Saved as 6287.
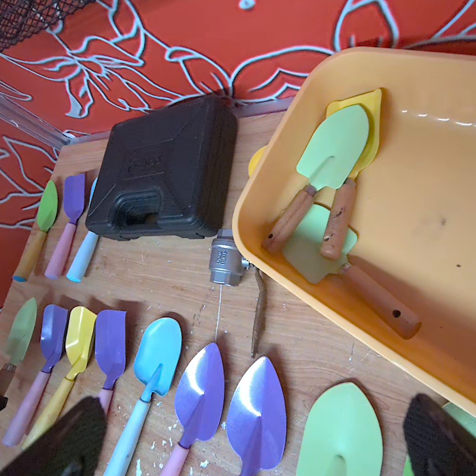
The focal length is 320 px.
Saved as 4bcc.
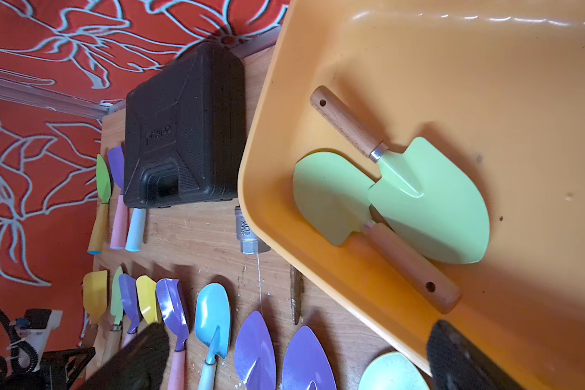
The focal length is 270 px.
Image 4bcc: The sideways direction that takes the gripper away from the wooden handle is left.
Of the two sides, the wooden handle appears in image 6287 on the right.
